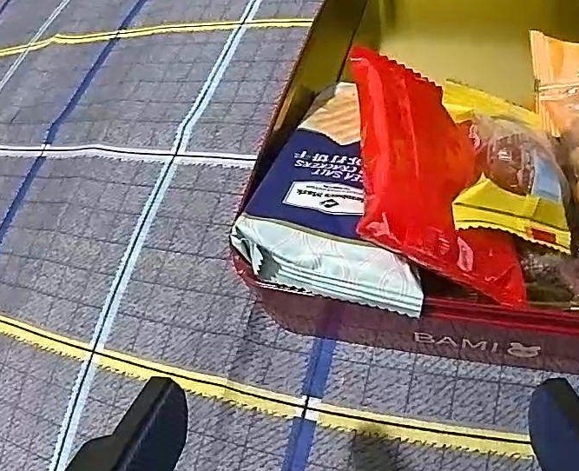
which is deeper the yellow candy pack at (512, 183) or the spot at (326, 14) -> the spot at (326, 14)
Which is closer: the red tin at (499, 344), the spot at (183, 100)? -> the red tin at (499, 344)
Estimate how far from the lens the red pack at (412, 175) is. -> approx. 152mm
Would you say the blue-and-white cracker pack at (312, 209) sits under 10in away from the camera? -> yes
